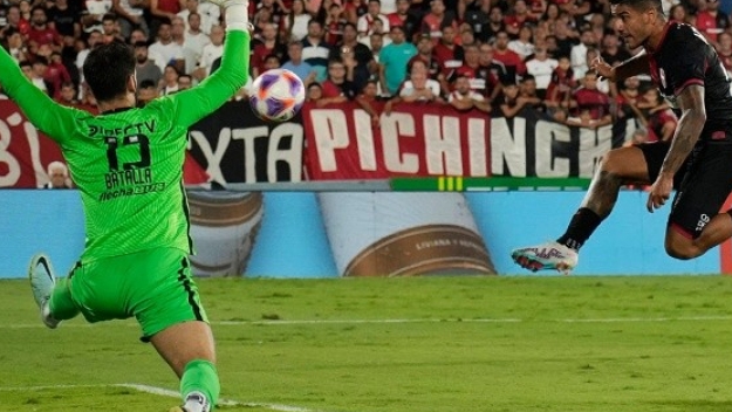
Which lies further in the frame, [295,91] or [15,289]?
[15,289]

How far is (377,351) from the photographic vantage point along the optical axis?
14.0m

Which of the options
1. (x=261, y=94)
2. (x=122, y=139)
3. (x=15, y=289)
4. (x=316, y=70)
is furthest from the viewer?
(x=316, y=70)

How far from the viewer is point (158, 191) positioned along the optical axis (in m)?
7.66

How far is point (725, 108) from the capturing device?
1156cm

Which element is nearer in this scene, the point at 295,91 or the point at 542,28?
the point at 295,91

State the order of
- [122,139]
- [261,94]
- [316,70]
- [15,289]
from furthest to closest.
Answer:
1. [316,70]
2. [15,289]
3. [261,94]
4. [122,139]

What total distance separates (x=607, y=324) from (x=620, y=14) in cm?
584

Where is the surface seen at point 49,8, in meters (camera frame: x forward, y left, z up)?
(25.09, 4.70, 2.93)

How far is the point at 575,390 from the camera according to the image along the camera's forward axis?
11.4 meters

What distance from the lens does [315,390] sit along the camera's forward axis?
11.5 metres

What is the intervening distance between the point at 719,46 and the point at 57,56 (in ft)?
36.6

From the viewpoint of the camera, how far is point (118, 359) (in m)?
13.3

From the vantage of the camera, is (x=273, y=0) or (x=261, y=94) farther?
(x=273, y=0)

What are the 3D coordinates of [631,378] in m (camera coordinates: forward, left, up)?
(12.10, -1.90, -1.23)

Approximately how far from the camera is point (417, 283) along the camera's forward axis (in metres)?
21.1

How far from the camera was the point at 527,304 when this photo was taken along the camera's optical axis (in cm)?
1863

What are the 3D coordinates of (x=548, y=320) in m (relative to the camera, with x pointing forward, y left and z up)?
(16.93, -1.83, -1.14)

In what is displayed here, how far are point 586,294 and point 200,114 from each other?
12882 mm

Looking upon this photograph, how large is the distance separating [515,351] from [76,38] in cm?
1239

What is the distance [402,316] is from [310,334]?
1898mm

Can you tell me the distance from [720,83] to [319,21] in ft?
49.0

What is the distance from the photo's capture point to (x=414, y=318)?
1692 centimetres
